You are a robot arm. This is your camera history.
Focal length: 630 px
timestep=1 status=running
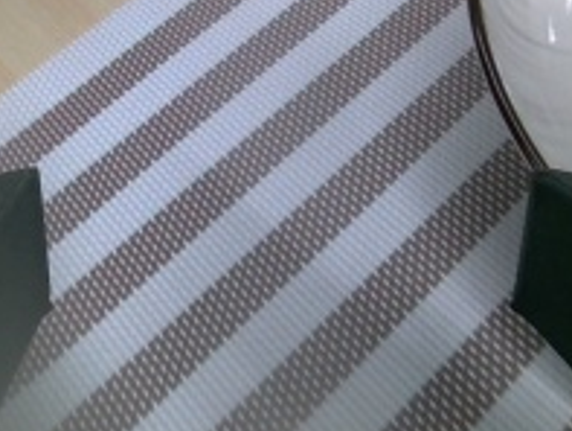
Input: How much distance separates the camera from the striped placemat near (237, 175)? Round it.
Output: 6 inches
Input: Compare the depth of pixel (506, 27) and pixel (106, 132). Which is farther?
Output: pixel (106, 132)
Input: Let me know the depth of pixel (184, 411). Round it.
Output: 5 inches
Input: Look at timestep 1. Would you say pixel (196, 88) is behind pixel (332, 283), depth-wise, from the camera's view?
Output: yes
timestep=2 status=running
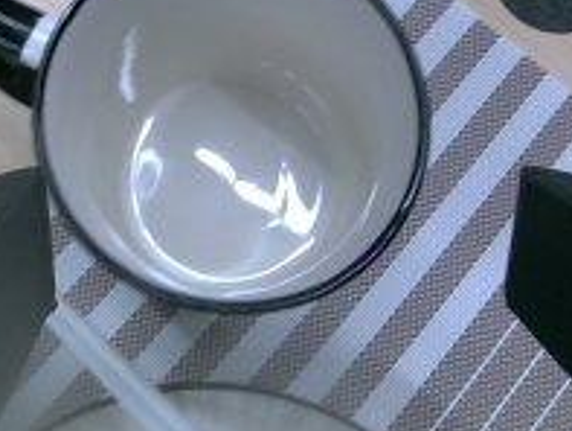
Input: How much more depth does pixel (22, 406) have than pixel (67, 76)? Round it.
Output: 3 inches
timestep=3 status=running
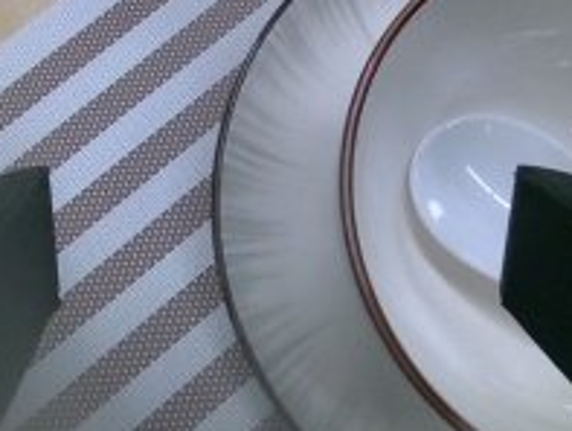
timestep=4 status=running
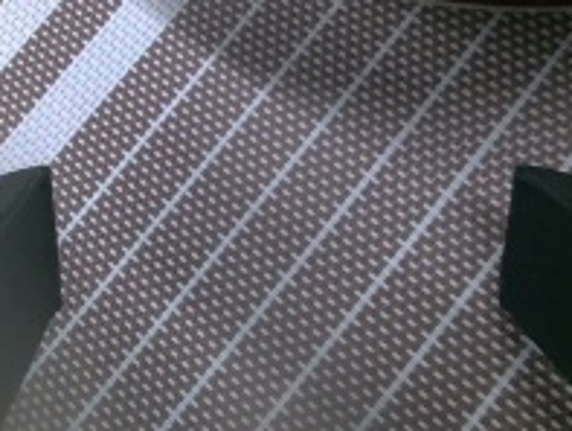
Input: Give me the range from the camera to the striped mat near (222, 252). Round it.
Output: 5 inches
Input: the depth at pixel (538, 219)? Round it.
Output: 3 inches
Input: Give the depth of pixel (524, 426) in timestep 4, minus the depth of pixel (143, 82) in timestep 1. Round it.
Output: -2 inches
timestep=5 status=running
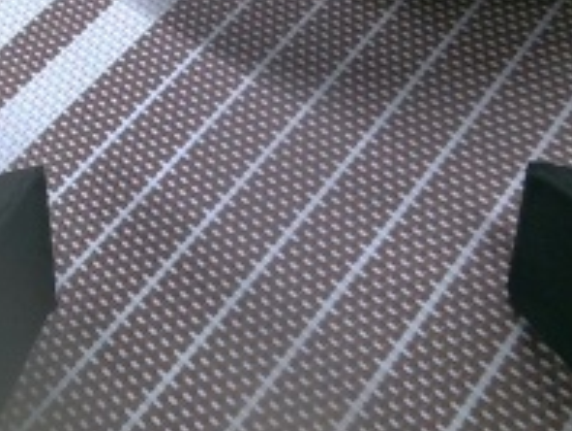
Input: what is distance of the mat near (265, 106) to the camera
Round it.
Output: 5 inches
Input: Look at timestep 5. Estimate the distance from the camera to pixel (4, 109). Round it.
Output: 5 inches
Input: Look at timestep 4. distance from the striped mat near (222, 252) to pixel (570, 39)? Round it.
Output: 3 inches
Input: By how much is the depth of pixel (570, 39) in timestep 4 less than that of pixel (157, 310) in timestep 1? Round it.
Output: 1 inch
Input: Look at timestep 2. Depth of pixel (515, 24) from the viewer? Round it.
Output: 10 inches
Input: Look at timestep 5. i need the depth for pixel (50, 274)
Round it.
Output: 4 inches
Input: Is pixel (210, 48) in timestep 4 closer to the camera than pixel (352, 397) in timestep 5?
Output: no
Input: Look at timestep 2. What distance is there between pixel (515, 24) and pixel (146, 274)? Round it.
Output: 7 inches
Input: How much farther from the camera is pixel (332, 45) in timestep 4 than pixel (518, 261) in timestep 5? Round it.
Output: 1 inch
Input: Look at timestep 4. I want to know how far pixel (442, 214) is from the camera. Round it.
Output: 5 inches
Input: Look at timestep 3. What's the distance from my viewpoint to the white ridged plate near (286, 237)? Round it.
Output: 7 inches
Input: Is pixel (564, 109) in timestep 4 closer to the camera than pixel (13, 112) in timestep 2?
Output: yes
